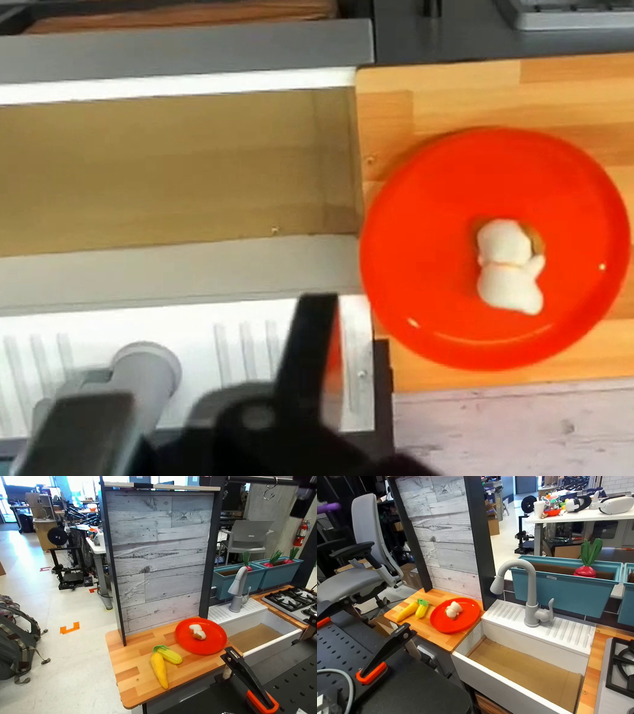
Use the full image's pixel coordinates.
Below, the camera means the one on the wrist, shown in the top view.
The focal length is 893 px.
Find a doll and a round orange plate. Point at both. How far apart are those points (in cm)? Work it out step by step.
Doll: at (509, 265), depth ≈ 58.6 cm
Round orange plate: at (418, 320), depth ≈ 64.0 cm
Gap across the image ≈ 7.3 cm
Depth gap = 64.0 − 58.6 = 5.4 cm
Straight-line distance = √(gap across the image² + depth gap²) = √(7.3² + 5.4²) = 9.1 cm
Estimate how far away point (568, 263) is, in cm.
62.5
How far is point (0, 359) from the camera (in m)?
0.67
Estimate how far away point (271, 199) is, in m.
0.72
